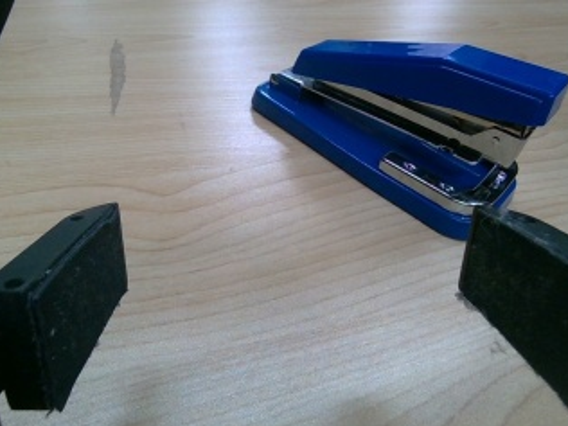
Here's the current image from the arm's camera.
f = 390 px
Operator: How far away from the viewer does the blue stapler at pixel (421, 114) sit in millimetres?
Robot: 171 millimetres.
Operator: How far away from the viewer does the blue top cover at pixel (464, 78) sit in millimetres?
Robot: 146 millimetres.
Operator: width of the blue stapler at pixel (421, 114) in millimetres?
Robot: 65 millimetres.
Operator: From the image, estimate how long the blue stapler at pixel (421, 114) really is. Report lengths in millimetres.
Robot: 105 millimetres.
